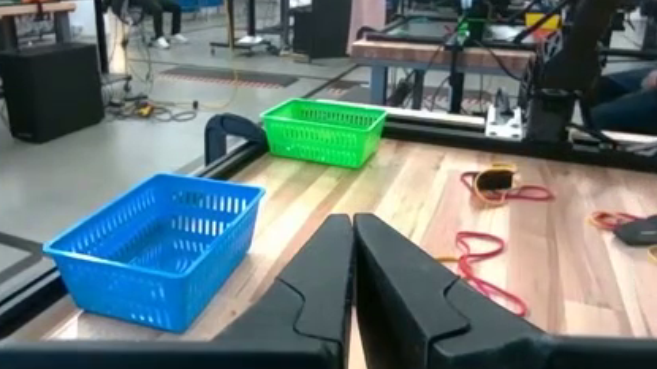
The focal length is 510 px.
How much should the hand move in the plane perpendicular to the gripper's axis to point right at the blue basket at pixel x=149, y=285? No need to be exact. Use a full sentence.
Lining the jaws up with the blue basket at pixel x=149, y=285 requires a translation of 5 in to the left and 6 in down.
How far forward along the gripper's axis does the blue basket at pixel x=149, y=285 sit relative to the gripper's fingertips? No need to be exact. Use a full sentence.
The gripper's remaining advance to be level with the blue basket at pixel x=149, y=285 is 7 in.
